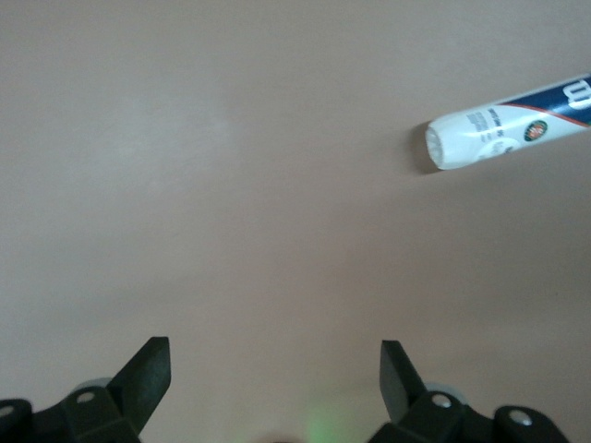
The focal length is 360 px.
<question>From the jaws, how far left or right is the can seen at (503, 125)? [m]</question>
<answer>0.273 m right</answer>
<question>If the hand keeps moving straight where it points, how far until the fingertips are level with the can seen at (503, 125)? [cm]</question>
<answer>30.7 cm</answer>
